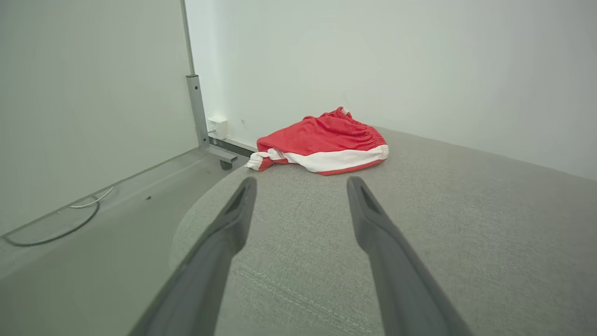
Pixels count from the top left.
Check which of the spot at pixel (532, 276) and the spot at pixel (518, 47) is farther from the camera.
The spot at pixel (518, 47)
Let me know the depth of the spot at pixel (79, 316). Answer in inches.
18.2 inches
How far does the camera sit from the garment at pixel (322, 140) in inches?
15.3 inches
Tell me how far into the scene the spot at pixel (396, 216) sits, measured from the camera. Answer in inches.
11.2 inches
